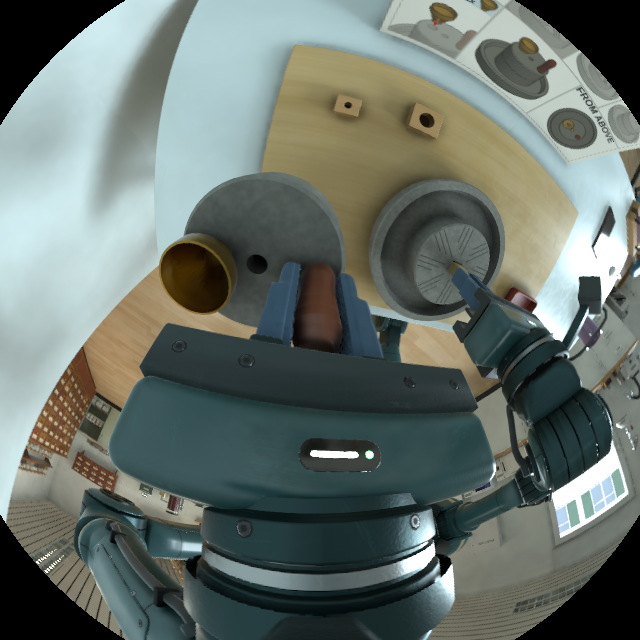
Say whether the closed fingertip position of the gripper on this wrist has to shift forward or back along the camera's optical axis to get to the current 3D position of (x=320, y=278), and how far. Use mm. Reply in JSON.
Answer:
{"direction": "back", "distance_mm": 18}

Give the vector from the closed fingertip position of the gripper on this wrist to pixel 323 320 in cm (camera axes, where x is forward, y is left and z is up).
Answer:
(-5.0, -0.4, -2.7)

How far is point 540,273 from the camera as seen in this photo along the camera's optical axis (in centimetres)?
32.0

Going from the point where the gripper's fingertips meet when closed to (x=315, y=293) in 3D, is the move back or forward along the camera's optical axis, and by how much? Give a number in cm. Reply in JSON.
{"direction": "back", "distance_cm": 3.3}

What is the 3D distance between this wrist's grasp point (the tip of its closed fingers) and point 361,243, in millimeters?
199

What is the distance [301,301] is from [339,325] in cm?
2.5

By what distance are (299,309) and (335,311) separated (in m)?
0.018

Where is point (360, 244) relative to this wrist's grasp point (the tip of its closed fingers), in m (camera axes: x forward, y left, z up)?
(0.168, -0.062, 0.086)

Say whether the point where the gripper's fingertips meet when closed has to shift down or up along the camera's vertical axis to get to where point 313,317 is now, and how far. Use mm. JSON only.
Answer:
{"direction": "down", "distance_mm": 25}

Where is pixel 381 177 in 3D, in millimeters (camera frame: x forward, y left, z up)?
(254, -83, 191)

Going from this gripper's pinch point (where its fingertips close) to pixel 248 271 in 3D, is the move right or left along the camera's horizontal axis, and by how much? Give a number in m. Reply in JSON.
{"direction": "left", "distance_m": 0.049}

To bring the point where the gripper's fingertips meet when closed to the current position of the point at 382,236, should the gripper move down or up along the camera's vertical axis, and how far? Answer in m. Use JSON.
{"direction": "up", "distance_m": 0.079}

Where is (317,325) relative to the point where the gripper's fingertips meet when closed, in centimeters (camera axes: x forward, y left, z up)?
(-5.2, -0.1, -2.9)

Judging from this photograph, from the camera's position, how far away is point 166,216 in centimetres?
28.9

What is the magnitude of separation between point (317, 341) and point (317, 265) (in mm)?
65

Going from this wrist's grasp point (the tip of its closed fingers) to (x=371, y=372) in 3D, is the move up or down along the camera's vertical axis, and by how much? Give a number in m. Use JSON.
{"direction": "down", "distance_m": 0.043}

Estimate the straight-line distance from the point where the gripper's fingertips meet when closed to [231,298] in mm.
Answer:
71

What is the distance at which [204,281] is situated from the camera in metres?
0.146

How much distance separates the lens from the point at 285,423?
4.7 cm

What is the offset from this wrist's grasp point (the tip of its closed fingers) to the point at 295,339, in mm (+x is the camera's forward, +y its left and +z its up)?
(-50, 9, -35)
